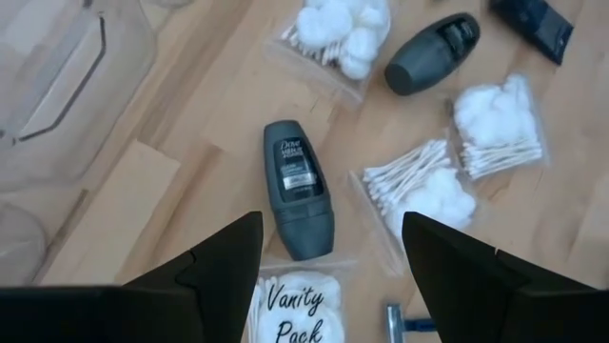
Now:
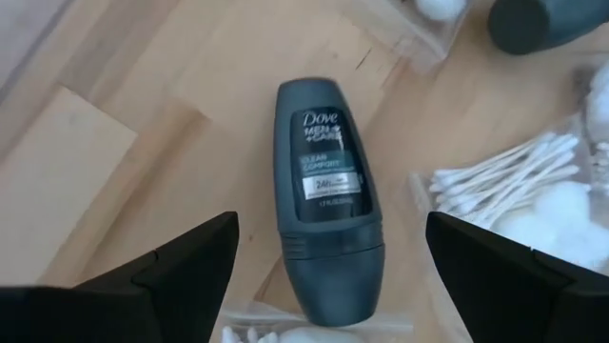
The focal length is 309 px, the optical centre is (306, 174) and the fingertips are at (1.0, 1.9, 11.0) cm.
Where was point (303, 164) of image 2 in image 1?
[282, 170]
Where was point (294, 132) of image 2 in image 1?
[276, 153]
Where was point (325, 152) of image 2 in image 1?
[295, 163]
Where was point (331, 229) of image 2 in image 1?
[301, 204]
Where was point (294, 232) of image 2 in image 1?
[280, 208]
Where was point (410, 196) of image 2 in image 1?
[351, 185]
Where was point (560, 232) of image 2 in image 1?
[442, 199]
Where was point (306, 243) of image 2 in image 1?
[287, 213]
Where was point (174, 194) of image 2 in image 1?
[206, 196]
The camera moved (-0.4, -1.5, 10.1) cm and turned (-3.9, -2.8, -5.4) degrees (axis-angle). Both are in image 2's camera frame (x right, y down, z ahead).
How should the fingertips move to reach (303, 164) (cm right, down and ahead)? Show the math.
In image 1: (282, 170)
Lens distortion: small, but the shift is too small to rely on once the turn is undone
Depth: about 12.9 cm
Right of the camera = (x - centre x) * depth / focal length = (303 - 306) * 12.9 / 309 = -0.1 cm
Down from the camera = (y - centre y) * depth / focal length = (164 - 174) * 12.9 / 309 = -0.4 cm
Offset = (right, down, depth) - fingertips = (-0.1, -0.4, 12.9) - (1.0, 1.9, 11.0) = (-1.1, -2.3, 1.9) cm
Between the fingers? no
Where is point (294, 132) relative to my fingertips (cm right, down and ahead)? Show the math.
In image 1: (276, 153)
Lens distortion: small
Without the rotation = (276, 153) rotated by (3.9, 2.8, 5.4) degrees = (294, 130)
Parallax in y = 130 - 132 = -2 px, too small to triangulate
Depth: about 13.4 cm
Right of the camera = (x - centre x) * depth / focal length = (294 - 306) * 13.4 / 309 = -0.5 cm
Down from the camera = (y - centre y) * depth / focal length = (132 - 174) * 13.4 / 309 = -1.8 cm
Offset = (right, down, depth) - fingertips = (-0.5, -1.8, 13.4) - (1.0, 1.9, 11.0) = (-1.5, -3.7, 2.4) cm
Between the fingers? no
